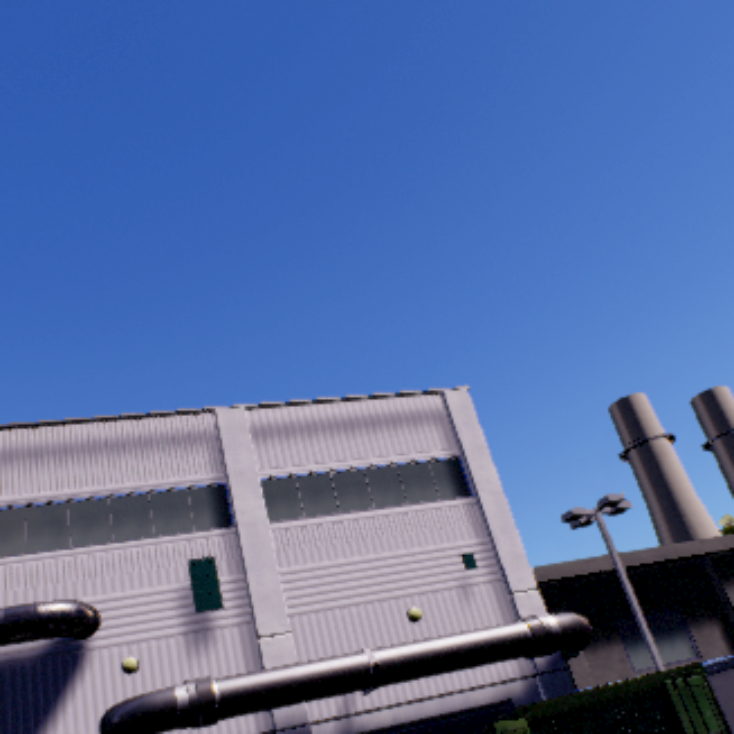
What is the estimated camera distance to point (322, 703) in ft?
60.3

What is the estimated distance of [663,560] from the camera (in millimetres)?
35296

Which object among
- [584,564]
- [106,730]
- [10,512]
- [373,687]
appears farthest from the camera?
[584,564]

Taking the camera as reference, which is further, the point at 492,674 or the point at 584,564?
the point at 584,564

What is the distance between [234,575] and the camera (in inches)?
783

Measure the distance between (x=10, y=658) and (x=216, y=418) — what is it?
9108 millimetres

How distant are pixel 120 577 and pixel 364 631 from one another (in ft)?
23.4

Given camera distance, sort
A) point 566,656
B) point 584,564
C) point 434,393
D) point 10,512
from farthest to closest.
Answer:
point 584,564 > point 434,393 > point 566,656 > point 10,512

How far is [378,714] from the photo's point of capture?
18611 millimetres

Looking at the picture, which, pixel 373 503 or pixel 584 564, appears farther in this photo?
pixel 584 564

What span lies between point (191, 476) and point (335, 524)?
4.63 meters

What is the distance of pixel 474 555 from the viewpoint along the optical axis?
2229 centimetres

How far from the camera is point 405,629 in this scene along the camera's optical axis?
20.3m

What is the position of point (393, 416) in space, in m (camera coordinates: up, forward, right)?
(-1.91, 24.63, 0.87)

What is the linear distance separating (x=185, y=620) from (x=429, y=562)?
765cm

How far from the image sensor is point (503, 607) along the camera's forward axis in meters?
21.5

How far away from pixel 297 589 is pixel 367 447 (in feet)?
18.0

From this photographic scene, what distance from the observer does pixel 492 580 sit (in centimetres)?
2195

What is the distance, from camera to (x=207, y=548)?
66.1 ft

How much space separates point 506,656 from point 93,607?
11.4 m

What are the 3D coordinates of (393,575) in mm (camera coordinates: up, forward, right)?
(-6489, 21173, 800)

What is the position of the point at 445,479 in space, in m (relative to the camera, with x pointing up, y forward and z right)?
(-3.94, 23.83, 2.58)

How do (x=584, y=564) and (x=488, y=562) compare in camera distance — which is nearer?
(x=488, y=562)
